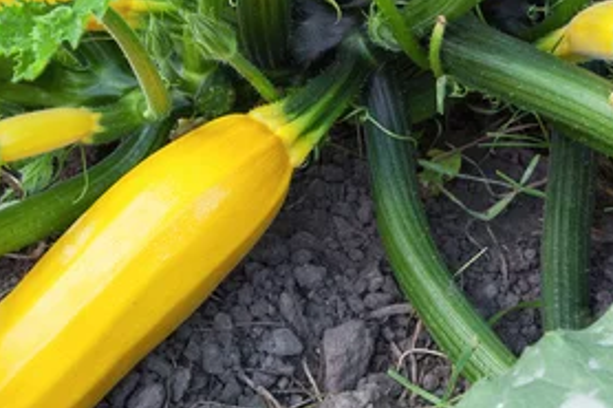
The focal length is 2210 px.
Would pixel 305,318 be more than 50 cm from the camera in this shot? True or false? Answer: true
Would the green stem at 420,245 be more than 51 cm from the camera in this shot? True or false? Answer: true
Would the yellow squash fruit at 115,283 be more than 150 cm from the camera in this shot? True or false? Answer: false
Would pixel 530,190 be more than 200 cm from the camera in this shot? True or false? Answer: false
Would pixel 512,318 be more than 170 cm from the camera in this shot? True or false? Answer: false
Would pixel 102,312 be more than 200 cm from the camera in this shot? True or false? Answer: false
